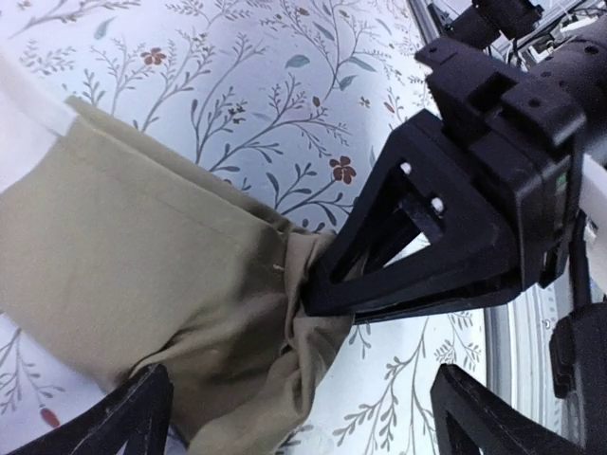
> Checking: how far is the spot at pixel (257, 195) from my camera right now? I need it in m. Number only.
0.146
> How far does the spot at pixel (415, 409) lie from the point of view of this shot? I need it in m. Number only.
0.145
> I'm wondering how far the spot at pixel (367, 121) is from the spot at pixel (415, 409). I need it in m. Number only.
0.179
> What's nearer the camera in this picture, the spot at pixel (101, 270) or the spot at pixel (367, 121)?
spot at pixel (101, 270)
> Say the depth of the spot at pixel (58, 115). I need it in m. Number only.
0.109
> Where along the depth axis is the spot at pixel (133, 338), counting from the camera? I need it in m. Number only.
0.099
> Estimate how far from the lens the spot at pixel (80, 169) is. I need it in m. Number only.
0.108
